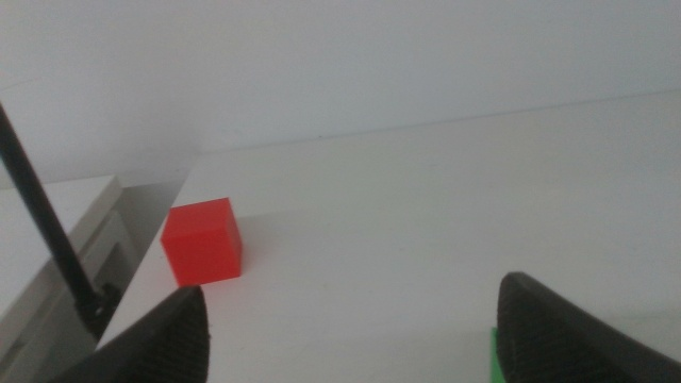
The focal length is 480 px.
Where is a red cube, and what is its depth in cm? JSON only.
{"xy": [203, 242], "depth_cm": 39.9}
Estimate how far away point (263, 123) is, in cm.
65.8
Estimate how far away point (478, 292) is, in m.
0.370
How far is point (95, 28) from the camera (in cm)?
59.1
